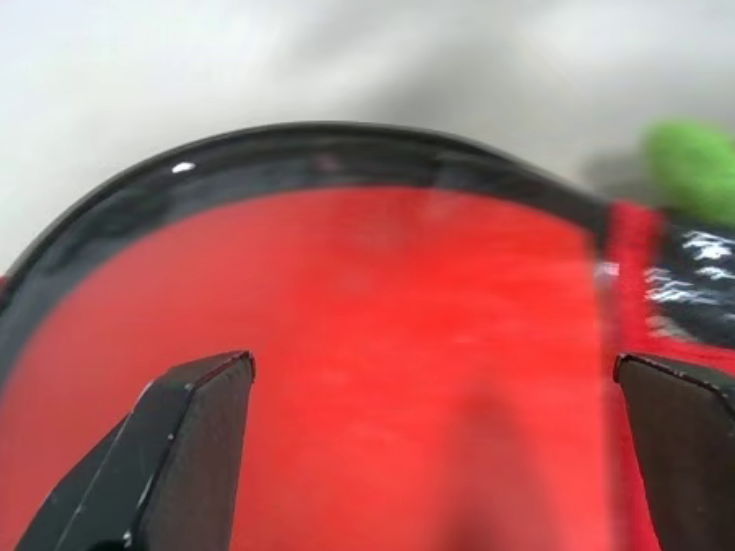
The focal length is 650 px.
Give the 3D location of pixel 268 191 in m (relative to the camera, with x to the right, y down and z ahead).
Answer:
(-0.030, -0.025, 0.199)

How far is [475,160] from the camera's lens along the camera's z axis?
196 mm

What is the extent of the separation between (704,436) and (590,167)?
16.5 centimetres

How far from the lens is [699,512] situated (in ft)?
0.24

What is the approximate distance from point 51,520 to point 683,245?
15.2cm

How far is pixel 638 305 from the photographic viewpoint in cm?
15.5

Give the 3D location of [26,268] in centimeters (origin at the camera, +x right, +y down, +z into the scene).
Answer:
(-9.2, -0.2, 17.6)

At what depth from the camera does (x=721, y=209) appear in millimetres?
185

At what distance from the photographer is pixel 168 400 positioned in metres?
0.07

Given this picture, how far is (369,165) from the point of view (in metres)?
0.20

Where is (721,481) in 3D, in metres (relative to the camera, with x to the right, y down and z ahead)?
(0.040, 0.024, 0.070)

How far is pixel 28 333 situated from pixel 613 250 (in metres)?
0.15

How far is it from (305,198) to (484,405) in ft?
0.29

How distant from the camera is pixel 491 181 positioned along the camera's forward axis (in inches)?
7.51

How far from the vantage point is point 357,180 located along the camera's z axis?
0.654 feet

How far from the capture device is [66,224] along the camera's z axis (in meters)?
0.18

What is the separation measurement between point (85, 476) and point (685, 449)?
0.07 meters
